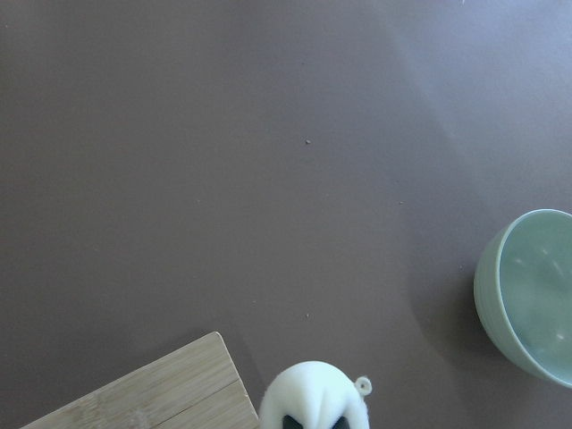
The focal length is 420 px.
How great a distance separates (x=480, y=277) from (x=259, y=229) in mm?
175

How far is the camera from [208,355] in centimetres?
27.0

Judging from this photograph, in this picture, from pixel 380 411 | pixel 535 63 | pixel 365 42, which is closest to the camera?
pixel 380 411

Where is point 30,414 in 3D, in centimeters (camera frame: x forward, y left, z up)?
(24.3, 15.0, -11.6)

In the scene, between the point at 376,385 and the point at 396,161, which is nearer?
the point at 376,385

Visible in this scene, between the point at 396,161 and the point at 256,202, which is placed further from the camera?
the point at 396,161

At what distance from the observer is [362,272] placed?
0.33m

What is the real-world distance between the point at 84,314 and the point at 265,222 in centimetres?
13.9

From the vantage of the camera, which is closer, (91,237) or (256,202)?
(91,237)

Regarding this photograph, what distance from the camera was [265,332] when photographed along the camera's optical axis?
29.6cm

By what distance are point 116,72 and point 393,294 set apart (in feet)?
0.91

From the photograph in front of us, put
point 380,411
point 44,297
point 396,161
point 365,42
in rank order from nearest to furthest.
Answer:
point 44,297
point 380,411
point 396,161
point 365,42

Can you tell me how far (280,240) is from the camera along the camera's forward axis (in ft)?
1.05

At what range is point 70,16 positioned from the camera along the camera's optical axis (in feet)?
1.06

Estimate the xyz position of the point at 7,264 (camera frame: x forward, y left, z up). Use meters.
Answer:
(0.263, 0.177, -0.030)

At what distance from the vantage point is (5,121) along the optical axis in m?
0.29

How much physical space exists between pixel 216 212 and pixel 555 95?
0.41m

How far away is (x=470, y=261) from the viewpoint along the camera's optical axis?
0.36 metres

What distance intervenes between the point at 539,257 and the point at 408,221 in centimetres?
11.8

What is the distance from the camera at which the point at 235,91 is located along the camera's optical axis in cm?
34.7

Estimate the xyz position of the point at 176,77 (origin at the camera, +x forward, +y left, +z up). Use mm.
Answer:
(335, 89, 113)

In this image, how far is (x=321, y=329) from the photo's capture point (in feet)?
1.01

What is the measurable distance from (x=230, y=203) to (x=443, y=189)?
0.645ft
